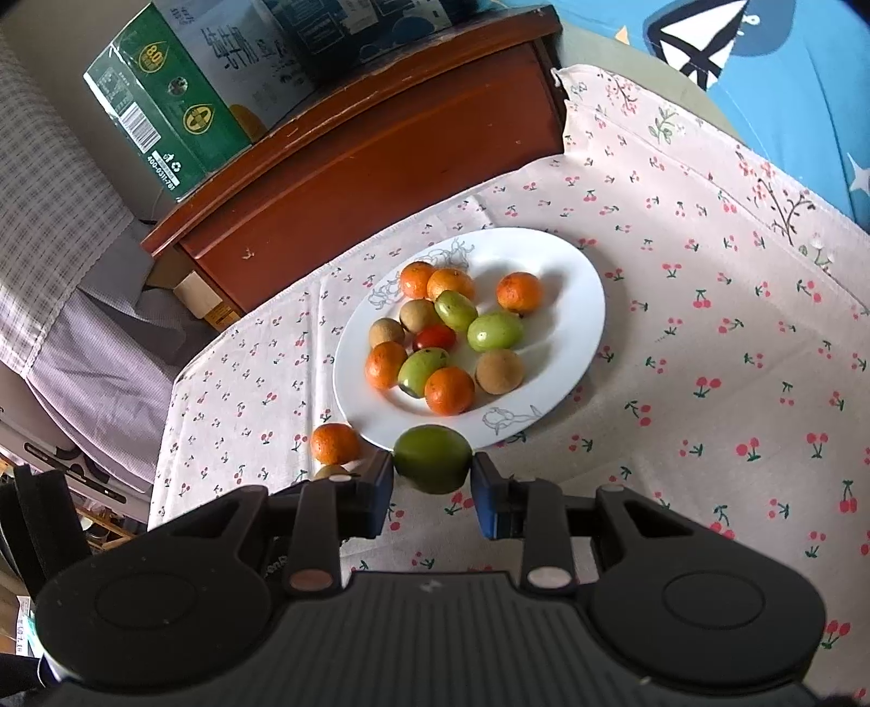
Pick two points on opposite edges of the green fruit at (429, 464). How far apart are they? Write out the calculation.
Physical size ≈ 2.4 cm
Edge pixels: (421, 490), (442, 426)
Size in pixels = √((442 − 421)² + (490 − 426)²) = 67 px
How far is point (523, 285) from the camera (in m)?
0.252
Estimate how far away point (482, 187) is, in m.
0.392
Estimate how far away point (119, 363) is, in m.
0.511
